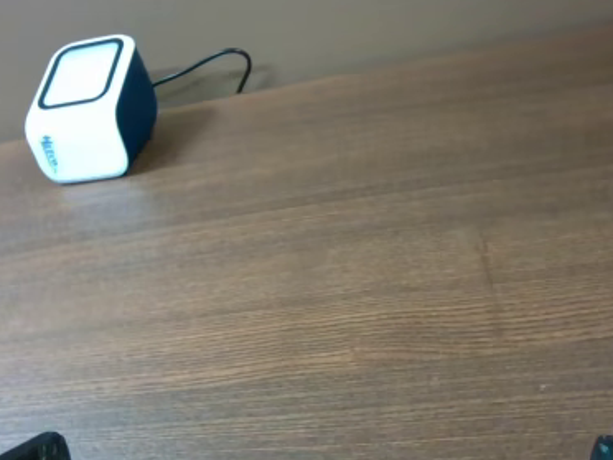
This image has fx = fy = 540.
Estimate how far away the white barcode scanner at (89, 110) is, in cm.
47.5
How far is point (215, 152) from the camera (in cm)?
47.7
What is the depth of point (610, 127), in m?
0.38
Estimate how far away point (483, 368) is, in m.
0.25
